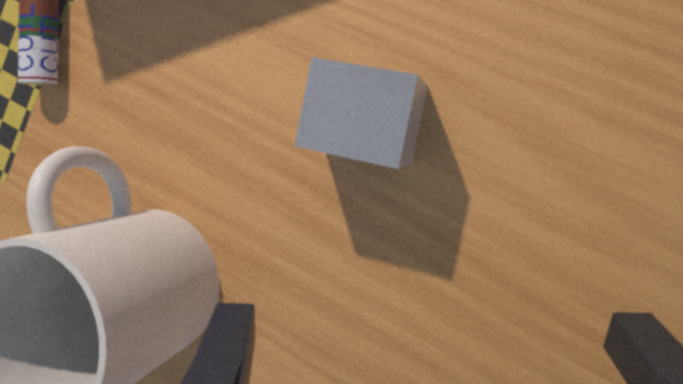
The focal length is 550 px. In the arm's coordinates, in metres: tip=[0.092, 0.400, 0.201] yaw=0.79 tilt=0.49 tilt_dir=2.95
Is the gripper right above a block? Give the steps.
Block: pixel (361, 112)
Where the gripper would land: (450, 244)
Gap right in the picture ≈ -0.034 m
Gap up in the picture ≈ 0.060 m
Picture right, in the arm's axes = (cos(yaw), sin(yaw)) = (cos(0.79), sin(0.79)) = (0.704, 0.710)
Picture up, in the arm's axes = (-sin(yaw), cos(yaw)) = (-0.710, 0.704)
Move = gap right × picture right + gap up × picture up = -0.034 × (0.704, 0.710) + 0.060 × (-0.710, 0.704) = (-0.067, 0.018) m
Target = tip + move = (0.092, 0.400) + (-0.067, 0.018) = (0.025, 0.418) m
Length of the move = √((-0.067)² + 0.018²) = 0.069 m
Lined up (within 0.02 m)? 0.069 ≥ 0.02, so no
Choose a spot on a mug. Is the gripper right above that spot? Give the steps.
Mug: pixel (48, 315)
Where the gripper would land: (450, 244)
Gap right in the picture ≈ -0.195 m
Gap up in the picture ≈ -0.043 m
Picture right, in the arm's axes = (cos(yaw), sin(yaw)) = (cos(0.79), sin(0.79)) = (0.704, 0.710)
Picture up, in the arm's axes = (-sin(yaw), cos(yaw)) = (-0.710, 0.704)
Move = gap right × picture right + gap up × picture up = -0.195 × (0.704, 0.710) + (-0.043) × (-0.710, 0.704) = (-0.107, -0.169) m
Target = tip + move = (0.092, 0.400) + (-0.107, -0.169) = (-0.015, 0.231) m
Length of the move = √((-0.107)² + (-0.169)²) = 0.200 m
Lined up (within 0.02 m)? 0.200 ≥ 0.02, so no
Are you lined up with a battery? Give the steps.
Battery: pixel (37, 22)
Where the gripper would land: (450, 244)
Gap right in the picture ≈ -0.227 m
Gap up in the picture ≈ 0.113 m
Picture right, in the arm's axes = (cos(yaw), sin(yaw)) = (cos(0.79), sin(0.79)) = (0.704, 0.710)
Picture up, in the arm's axes = (-sin(yaw), cos(yaw)) = (-0.710, 0.704)
Move = gap right × picture right + gap up × picture up = -0.227 × (0.704, 0.710) + 0.113 × (-0.710, 0.704) = (-0.240, -0.082) m
Target = tip + move = (0.092, 0.400) + (-0.240, -0.082) = (-0.148, 0.318) m
Length of the move = √((-0.240)² + (-0.082)²) = 0.254 m
Lined up (within 0.02 m)? 0.254 ≥ 0.02, so no
